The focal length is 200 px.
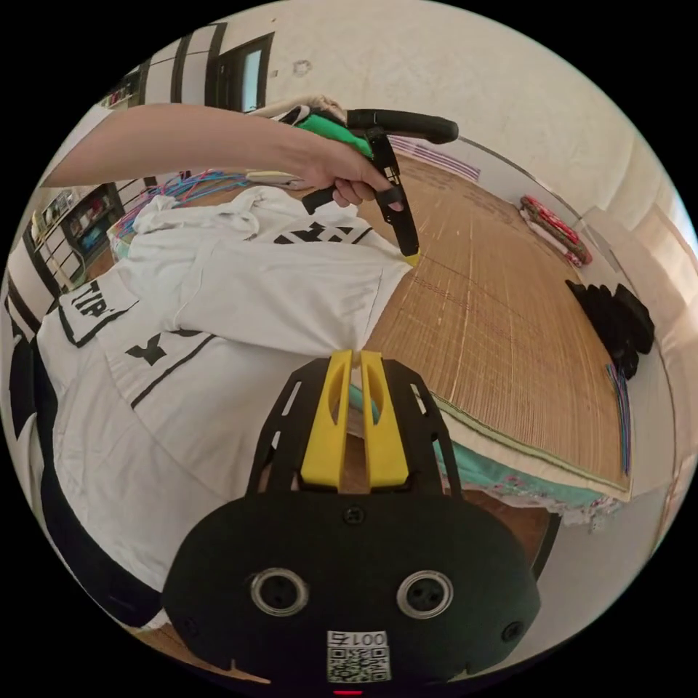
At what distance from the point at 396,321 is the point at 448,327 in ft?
0.285

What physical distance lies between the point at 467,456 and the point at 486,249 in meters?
0.576

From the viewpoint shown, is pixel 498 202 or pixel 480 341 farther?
pixel 498 202

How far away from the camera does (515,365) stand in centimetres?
27.8

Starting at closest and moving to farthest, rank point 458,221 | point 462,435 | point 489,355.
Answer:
point 462,435 < point 489,355 < point 458,221

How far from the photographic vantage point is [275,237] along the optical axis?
0.302 m

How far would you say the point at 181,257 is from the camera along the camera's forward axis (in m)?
0.245

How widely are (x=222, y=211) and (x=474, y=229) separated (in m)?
0.756

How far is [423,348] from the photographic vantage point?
0.837ft

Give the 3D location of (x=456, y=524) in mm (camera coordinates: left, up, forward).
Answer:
(-29, -46, 39)

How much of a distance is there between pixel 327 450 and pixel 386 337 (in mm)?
202

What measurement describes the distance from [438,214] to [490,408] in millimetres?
626

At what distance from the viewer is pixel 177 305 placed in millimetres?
203

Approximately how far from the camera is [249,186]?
0.476 meters

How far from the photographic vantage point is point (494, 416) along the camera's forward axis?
228 mm

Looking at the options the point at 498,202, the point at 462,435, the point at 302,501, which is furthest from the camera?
the point at 498,202

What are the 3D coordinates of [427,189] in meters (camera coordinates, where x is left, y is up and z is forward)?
(-0.349, 0.746, 0.700)

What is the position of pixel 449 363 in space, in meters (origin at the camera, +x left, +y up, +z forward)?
(-0.133, -0.011, 0.252)

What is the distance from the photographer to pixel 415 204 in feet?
1.789

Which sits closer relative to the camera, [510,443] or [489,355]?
[510,443]

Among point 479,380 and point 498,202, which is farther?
point 498,202

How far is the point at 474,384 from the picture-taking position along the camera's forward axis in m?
0.244

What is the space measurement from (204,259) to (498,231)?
0.994 m
